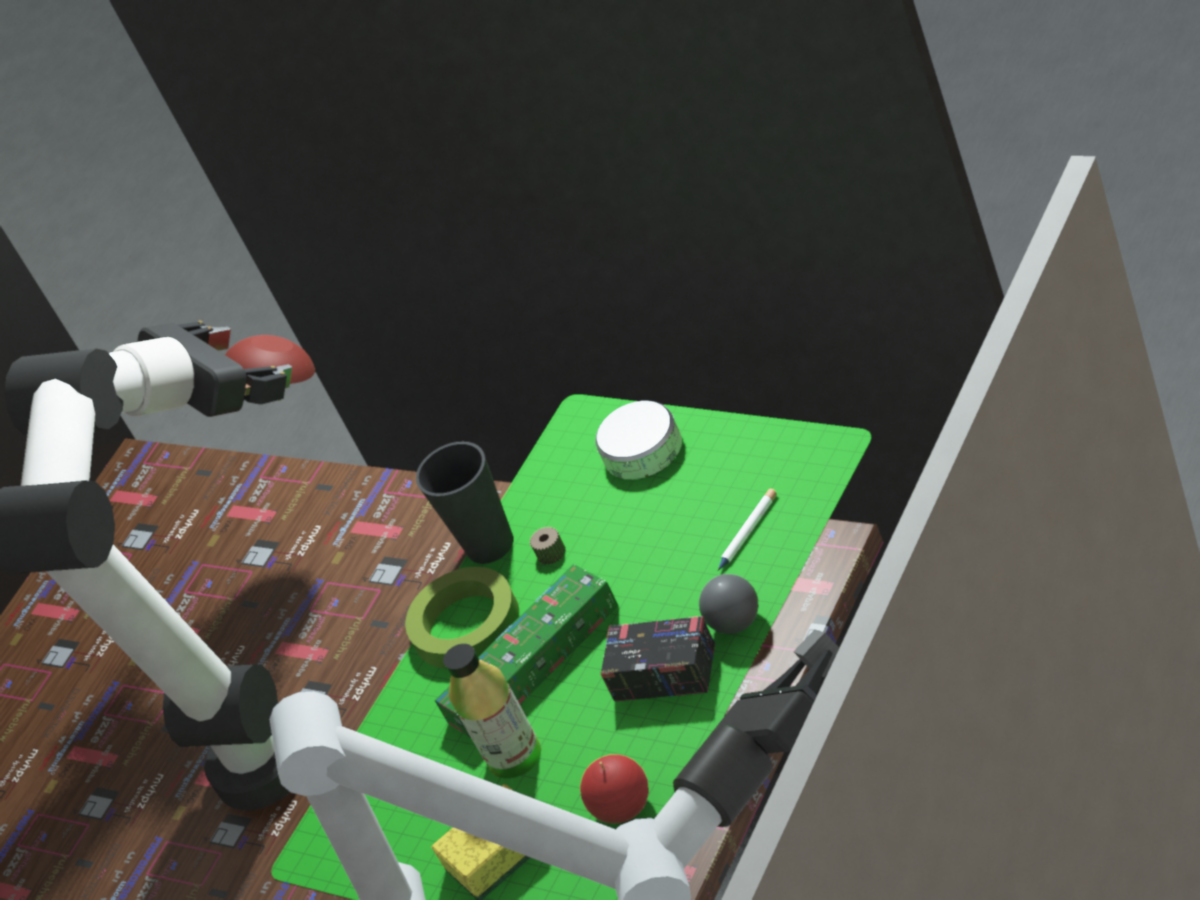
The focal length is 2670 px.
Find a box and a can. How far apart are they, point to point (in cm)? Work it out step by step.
Box: pixel (658, 659), depth ≈ 247.1 cm
Can: pixel (638, 440), depth ≈ 270.3 cm
Offset across the image ≈ 20.4 cm
Depth offset = 270.3 - 247.1 = 23.2 cm
Total distance = sqrt(offset across the image^2 + depth offset^2) = sqrt(20.4^2 + 23.2^2) = 30.9 cm
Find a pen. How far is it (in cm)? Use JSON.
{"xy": [747, 528], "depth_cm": 260.2}
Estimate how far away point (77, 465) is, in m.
2.343
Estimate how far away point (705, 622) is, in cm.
249.9
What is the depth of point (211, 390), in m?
2.547
